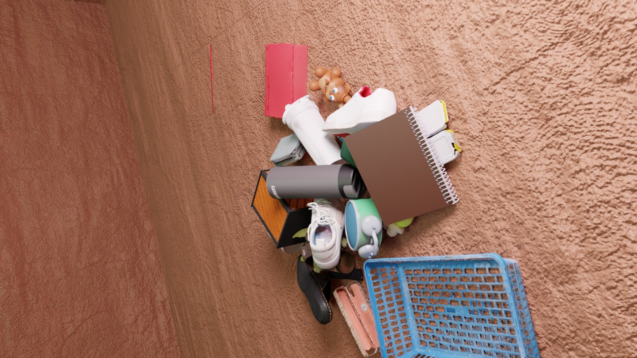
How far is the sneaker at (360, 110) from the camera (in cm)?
105.7
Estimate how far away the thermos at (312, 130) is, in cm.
120.0
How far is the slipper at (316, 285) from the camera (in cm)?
129.2
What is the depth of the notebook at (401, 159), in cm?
93.2
